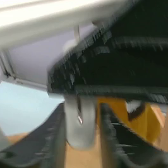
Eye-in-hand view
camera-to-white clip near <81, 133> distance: 5 in.
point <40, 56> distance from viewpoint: 30 in.
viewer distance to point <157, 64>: 4 in.
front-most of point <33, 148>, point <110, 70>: Point <33, 148>.
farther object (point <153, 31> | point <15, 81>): Point <15, 81>.
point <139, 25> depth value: 4 in.
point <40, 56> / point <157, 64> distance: 26 in.
